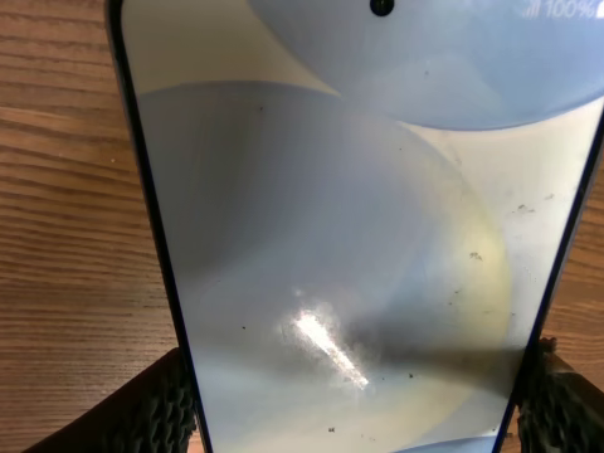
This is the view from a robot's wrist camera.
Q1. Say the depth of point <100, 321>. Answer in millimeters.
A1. ~200 millimeters

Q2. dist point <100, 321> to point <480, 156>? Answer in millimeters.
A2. ~191 millimeters

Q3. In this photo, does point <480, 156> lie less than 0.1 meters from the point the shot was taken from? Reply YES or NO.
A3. YES

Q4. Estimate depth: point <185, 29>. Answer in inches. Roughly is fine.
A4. ~2 inches

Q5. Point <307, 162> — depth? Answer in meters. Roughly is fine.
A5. ~0.07 meters

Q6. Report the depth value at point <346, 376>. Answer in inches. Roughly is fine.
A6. ~3 inches

